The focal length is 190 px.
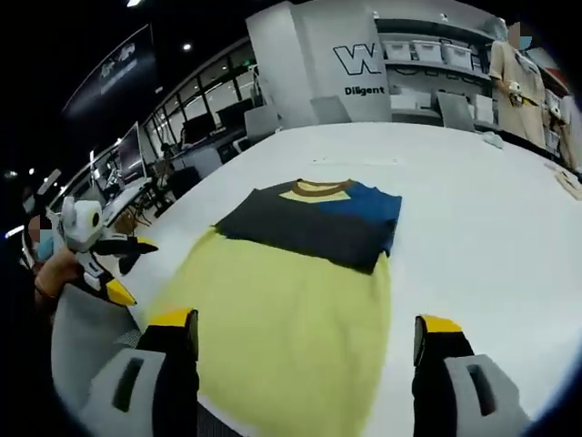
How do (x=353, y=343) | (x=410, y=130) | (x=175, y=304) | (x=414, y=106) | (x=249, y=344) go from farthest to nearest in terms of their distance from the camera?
1. (x=414, y=106)
2. (x=410, y=130)
3. (x=175, y=304)
4. (x=249, y=344)
5. (x=353, y=343)

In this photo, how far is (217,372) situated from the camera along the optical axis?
153 mm

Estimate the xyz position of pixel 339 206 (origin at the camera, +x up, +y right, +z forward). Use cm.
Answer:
(3.8, 6.7, 33.4)

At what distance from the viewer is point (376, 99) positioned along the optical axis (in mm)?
1983

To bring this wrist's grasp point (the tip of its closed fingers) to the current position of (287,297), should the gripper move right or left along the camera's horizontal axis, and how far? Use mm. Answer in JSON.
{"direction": "left", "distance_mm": 28}

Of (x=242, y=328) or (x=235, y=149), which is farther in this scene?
(x=235, y=149)

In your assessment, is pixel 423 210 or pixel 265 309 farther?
pixel 423 210

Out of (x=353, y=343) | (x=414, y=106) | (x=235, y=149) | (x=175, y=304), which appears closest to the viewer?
(x=353, y=343)

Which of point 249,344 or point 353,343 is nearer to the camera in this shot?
point 353,343

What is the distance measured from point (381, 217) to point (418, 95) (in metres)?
2.236

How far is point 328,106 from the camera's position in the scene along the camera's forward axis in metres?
1.784

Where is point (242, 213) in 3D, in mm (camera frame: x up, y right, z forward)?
(30, -123, 385)

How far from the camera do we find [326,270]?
9.38 inches

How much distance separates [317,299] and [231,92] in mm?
4260

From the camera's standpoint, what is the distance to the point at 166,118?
12.770 feet

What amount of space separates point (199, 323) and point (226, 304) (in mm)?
50

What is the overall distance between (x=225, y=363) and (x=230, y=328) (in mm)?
47

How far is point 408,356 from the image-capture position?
0.130 metres

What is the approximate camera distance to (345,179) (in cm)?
41.6

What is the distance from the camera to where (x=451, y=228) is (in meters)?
0.232

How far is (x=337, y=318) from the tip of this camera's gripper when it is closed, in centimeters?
7.5

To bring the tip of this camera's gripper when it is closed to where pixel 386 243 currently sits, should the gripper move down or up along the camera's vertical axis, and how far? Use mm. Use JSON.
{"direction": "up", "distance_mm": 35}

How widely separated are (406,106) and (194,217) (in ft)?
6.847

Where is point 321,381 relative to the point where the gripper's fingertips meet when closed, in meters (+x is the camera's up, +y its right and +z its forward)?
(-0.087, 0.007, 0.008)

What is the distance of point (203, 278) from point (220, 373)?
0.163 m

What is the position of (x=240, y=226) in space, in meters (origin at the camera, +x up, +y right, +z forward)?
(0.003, -0.115, 0.348)

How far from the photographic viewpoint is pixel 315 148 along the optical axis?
65.1 centimetres
